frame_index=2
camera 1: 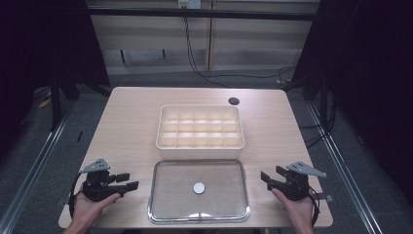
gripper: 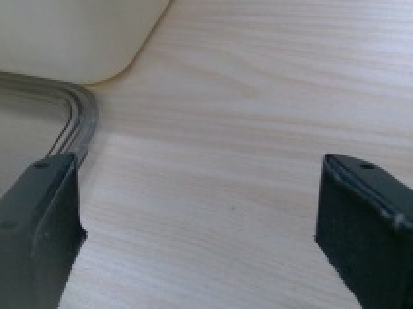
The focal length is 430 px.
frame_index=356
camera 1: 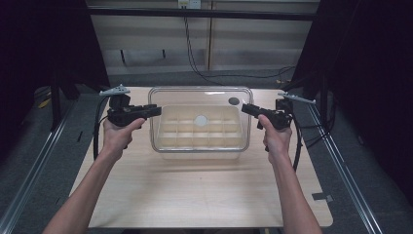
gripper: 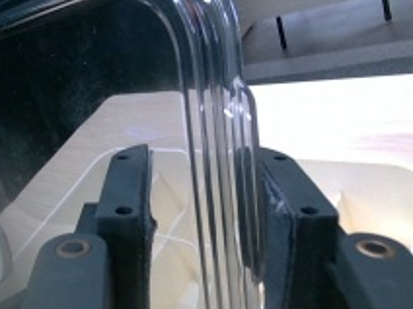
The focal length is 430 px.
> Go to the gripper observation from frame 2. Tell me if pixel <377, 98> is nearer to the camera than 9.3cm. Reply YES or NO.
NO
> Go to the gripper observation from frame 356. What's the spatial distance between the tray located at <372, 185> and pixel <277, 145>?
about 17cm
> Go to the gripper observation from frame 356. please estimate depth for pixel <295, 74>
about 174cm
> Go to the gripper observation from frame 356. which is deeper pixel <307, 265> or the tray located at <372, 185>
the tray located at <372, 185>
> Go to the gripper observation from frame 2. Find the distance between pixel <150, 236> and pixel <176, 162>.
about 4cm
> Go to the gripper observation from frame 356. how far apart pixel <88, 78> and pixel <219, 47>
about 8cm
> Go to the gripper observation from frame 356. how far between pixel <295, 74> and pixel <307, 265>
about 173cm
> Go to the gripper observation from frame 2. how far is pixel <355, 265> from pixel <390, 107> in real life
about 12cm
